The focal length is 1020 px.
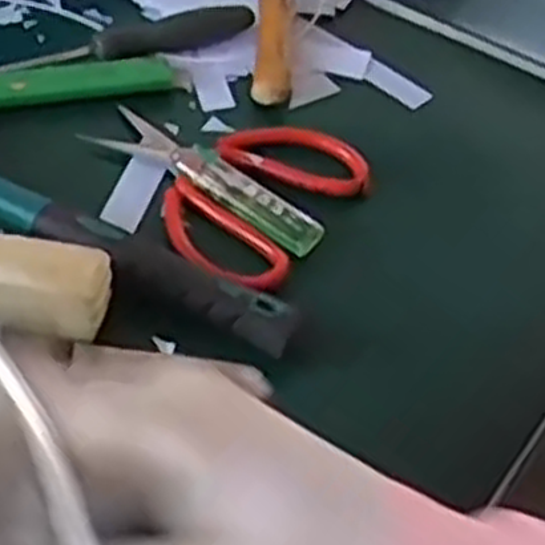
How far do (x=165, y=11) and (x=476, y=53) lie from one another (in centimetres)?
20.2

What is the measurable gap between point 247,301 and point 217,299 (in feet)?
0.05

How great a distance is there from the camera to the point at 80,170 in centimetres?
55.1

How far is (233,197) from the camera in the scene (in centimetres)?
53.3

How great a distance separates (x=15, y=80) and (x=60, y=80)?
0.03 meters

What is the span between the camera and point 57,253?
0.45m

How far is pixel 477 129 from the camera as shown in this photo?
0.65 meters

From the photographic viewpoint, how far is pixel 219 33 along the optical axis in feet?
2.08

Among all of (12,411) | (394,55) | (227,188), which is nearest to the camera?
(12,411)

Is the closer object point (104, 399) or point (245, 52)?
point (104, 399)

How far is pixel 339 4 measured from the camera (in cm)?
68.3

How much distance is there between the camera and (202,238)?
0.53m

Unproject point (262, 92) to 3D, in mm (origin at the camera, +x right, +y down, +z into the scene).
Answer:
(-6, -106, 598)

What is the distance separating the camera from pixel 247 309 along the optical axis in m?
0.47

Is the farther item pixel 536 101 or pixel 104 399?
pixel 536 101

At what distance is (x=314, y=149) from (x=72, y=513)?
16.24 inches

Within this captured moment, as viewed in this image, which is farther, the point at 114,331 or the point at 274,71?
the point at 274,71

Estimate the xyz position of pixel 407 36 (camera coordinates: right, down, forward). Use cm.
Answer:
(8.8, -15.4, 66.5)

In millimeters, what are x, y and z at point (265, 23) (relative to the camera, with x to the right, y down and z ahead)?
(-5, -156, 633)

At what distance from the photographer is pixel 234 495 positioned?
0.20m

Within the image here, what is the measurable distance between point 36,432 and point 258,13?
497 mm

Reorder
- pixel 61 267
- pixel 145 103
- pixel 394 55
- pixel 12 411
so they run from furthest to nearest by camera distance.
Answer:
pixel 394 55 → pixel 145 103 → pixel 61 267 → pixel 12 411

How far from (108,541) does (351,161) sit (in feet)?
1.32
